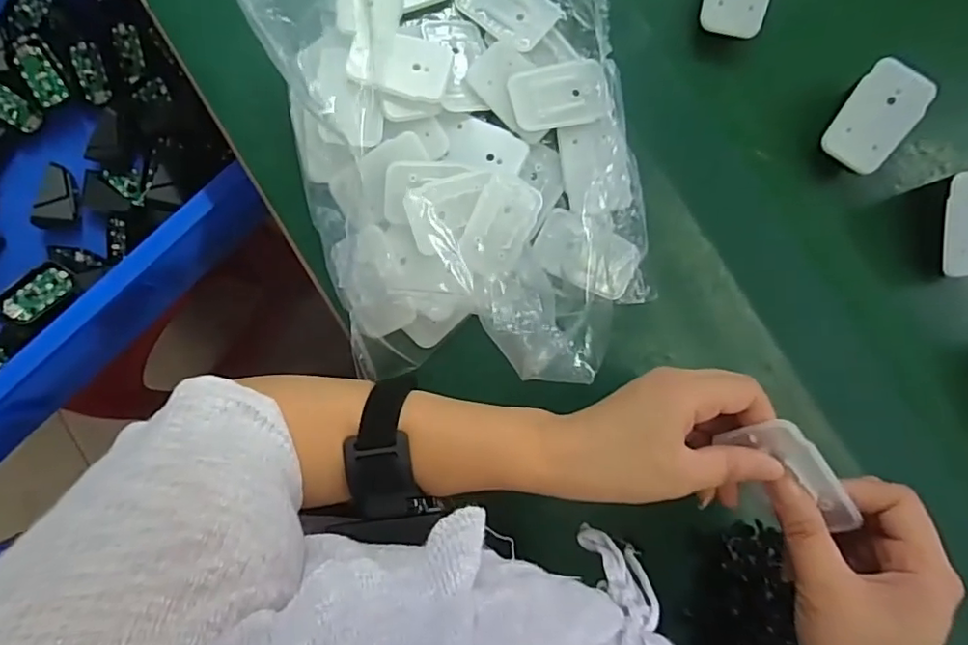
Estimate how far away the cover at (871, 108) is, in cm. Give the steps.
Opposite edges: (912, 69), (844, 167)
Physical size ≈ 8.1 cm
Apparent size = √((912 - 844)² + (167 - 69)²) = 119 px
Focal length ≈ 580 px
Depth = focal length · physical size / apparent size = 580 · 8.1 / 119 = 39.5 cm
